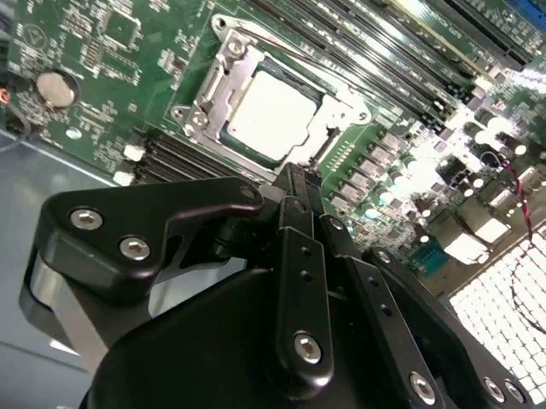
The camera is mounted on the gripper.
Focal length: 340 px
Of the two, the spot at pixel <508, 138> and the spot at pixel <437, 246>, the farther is the spot at pixel <437, 246>.
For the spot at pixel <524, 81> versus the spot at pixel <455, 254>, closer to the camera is the spot at pixel <524, 81>.
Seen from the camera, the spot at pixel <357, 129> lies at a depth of 0.20m.
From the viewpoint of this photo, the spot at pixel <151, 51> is 0.18m away.
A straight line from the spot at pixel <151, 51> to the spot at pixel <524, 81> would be 0.21m long.
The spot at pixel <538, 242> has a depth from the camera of 0.19m.
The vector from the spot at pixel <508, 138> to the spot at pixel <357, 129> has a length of 0.09m.
